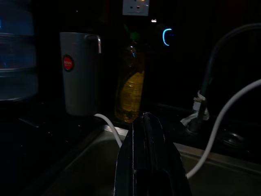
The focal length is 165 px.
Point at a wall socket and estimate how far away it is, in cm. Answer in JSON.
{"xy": [136, 6], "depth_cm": 46.1}
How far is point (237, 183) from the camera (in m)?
0.381
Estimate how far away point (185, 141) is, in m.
0.424
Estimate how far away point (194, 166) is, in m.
0.405
